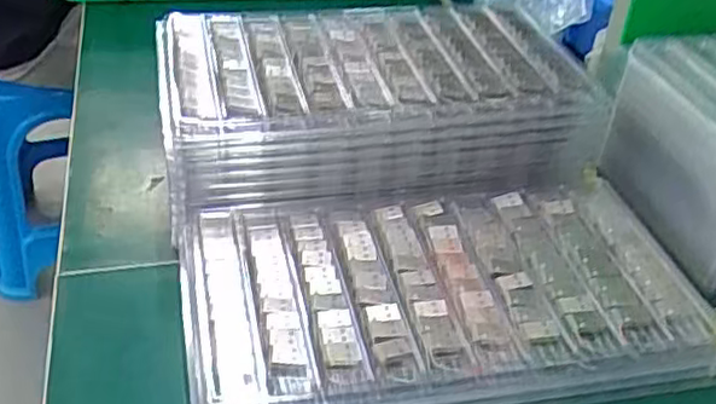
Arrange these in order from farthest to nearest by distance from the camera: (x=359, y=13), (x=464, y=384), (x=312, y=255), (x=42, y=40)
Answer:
1. (x=42, y=40)
2. (x=359, y=13)
3. (x=312, y=255)
4. (x=464, y=384)

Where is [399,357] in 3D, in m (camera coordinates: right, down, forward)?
(0.022, 0.083, 0.419)

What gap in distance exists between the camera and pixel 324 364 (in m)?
0.410

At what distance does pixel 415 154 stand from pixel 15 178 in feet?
3.857

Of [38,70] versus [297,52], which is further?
[38,70]

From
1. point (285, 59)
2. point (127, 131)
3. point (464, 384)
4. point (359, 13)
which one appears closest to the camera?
point (464, 384)

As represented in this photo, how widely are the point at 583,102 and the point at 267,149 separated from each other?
8.47 inches

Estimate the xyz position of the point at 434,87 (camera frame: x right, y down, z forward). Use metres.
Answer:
(0.051, -0.076, 0.530)

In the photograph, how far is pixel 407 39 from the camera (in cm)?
58.3

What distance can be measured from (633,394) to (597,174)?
0.172 meters

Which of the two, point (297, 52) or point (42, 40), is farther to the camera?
point (42, 40)

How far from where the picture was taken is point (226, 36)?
57.8cm

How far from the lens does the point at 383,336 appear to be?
1.405ft

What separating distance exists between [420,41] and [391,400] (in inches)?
11.23

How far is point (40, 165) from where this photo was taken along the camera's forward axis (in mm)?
1822

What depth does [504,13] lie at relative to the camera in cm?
63.1

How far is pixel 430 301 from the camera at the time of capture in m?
0.451

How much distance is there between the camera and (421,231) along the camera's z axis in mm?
502

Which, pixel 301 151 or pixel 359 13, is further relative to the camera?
pixel 359 13

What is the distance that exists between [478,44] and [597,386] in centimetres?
27.5

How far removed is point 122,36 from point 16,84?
2.027 ft

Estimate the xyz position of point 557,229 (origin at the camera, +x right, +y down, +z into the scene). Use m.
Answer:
(0.128, 0.018, 0.511)

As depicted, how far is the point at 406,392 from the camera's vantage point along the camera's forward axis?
1.321 ft
